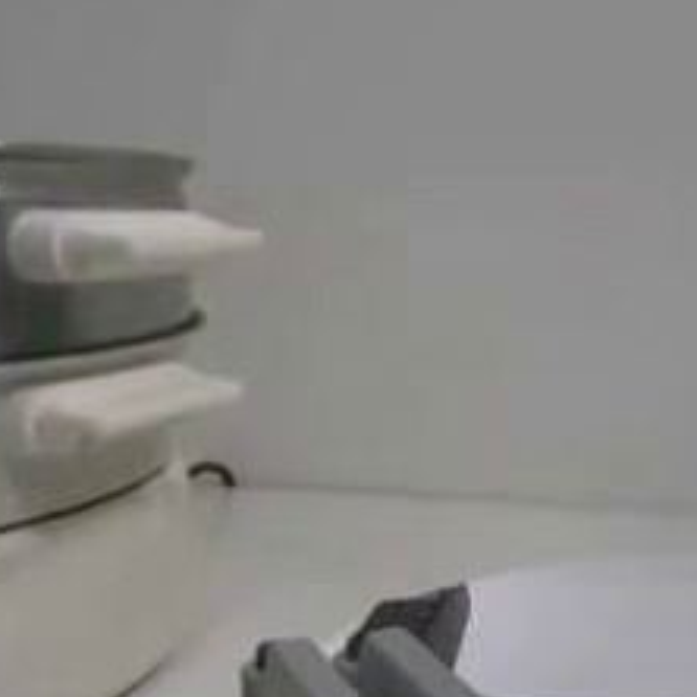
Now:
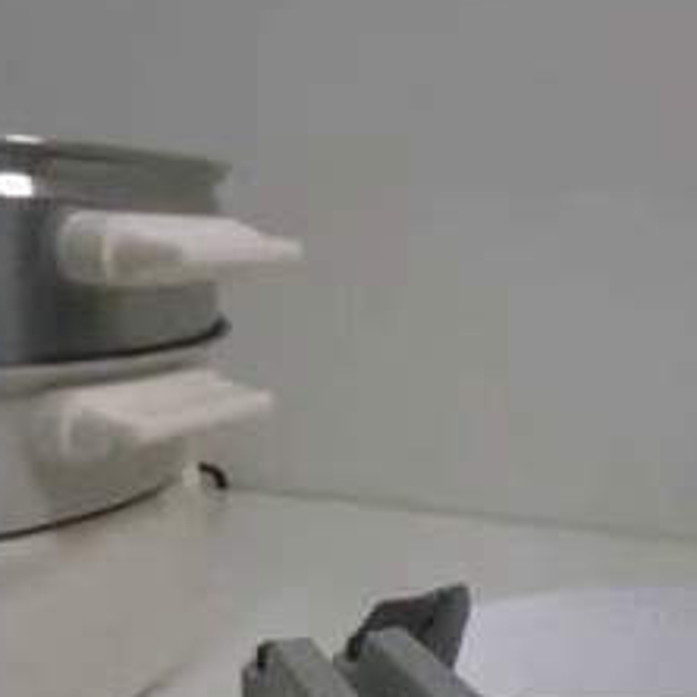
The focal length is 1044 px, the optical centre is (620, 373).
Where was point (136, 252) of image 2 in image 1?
[85, 249]
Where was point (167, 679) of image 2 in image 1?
[164, 672]
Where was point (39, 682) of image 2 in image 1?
[27, 677]
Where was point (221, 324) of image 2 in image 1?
[196, 317]
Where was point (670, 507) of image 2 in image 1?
[671, 484]
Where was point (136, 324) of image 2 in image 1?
[102, 320]
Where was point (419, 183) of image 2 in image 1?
[404, 174]
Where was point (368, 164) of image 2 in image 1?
[353, 158]
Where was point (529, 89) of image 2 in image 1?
[507, 74]
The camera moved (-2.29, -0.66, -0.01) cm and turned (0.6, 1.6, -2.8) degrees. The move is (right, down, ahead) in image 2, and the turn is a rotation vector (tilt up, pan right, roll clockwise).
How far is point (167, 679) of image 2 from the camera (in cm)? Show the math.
In image 1: (164, 672)
Lens distortion: small
Corrected for the turn = (164, 672) rotated by (-0.6, -1.6, 2.8) degrees = (113, 664)
Shift in x = 113 - 167 = -54 px
Pixels from centre = 113 - 620 = -507 px
Depth = (focal length * move right - pixels from centre * move ahead) / shift = (1044 * (-2.29) - (-507) * (-0.01)) / (-54) = (-2390.76 - 5.07) / (-54) = -2395.83 / (-54) = 44.4 cm
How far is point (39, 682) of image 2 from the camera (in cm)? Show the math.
In image 1: (27, 677)
Lens distortion: small
Corrected for the turn = (27, 677) rotated by (-0.6, -1.6, 2.8) degrees = (-29, 663)
Shift in x = -29 - 39 = -68 px
Pixels from centre = -29 - 620 = -649 px
Depth = (focal length * move right - pixels from centre * move ahead) / shift = (1044 * (-2.29) - (-649) * (-0.01)) / (-68) = (-2390.76 - 6.49) / (-68) = -2397.25 / (-68) = 35.3 cm
